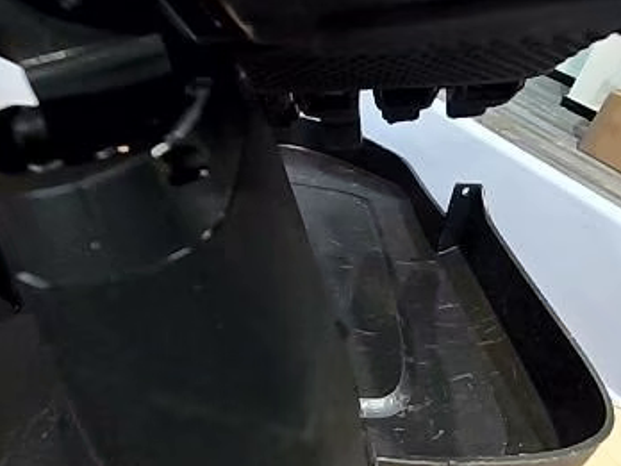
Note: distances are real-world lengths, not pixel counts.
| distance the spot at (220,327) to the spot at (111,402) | 0.016 metres. |
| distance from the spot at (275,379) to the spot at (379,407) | 0.150 metres. |
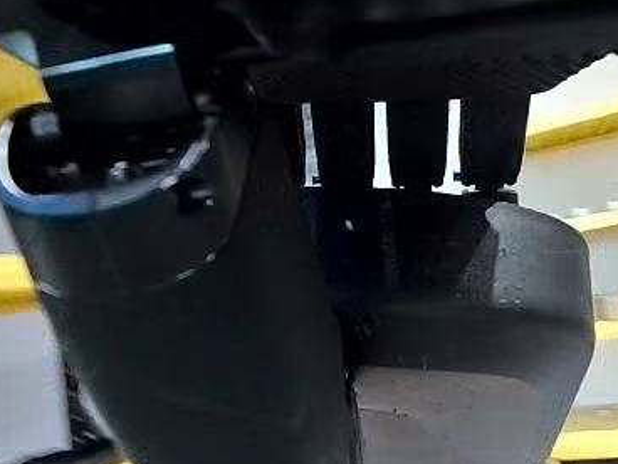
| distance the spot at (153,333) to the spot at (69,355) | 0.014 metres. |
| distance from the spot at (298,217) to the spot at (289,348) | 0.018 metres. |
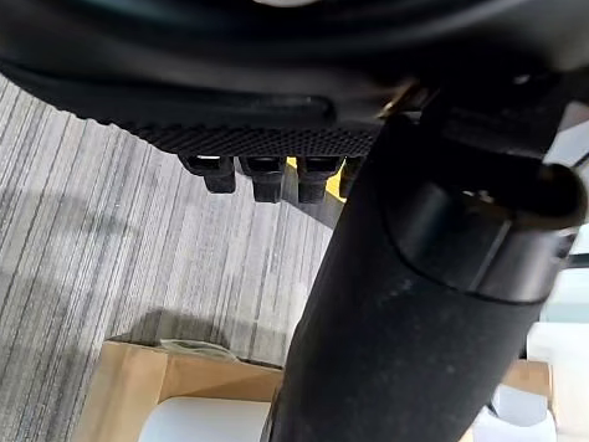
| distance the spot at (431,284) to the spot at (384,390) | 0.025 metres. |
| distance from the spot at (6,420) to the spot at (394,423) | 0.623 metres. |
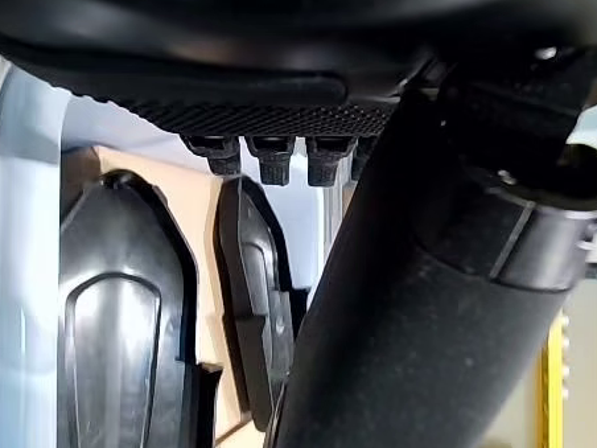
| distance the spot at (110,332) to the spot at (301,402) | 0.273 metres. |
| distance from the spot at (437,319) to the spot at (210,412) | 0.349 metres. |
